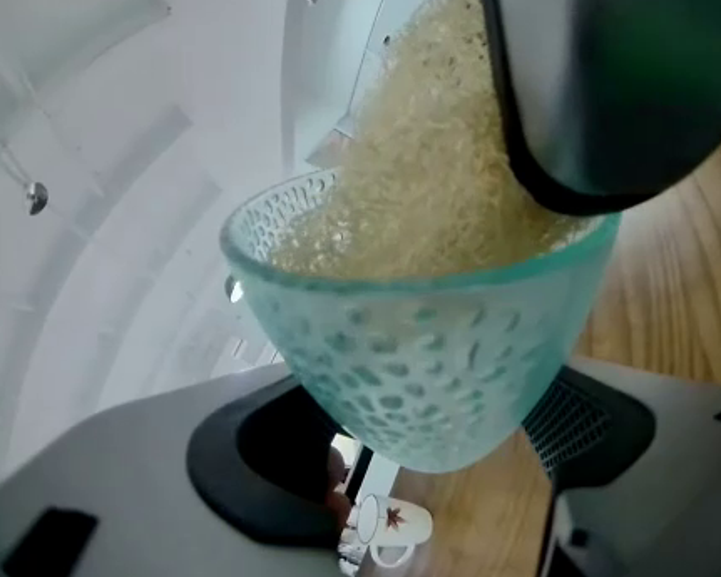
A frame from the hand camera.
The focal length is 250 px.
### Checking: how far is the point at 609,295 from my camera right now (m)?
The point at 609,295 sits about 0.20 m away.

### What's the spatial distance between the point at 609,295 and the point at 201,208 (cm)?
My estimate is 440 cm.

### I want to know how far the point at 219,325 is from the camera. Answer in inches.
192 in.

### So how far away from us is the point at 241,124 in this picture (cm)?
Its depth is about 226 cm.

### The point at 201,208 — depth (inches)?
I'd say 138 in.

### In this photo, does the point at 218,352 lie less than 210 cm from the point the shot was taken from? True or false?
false

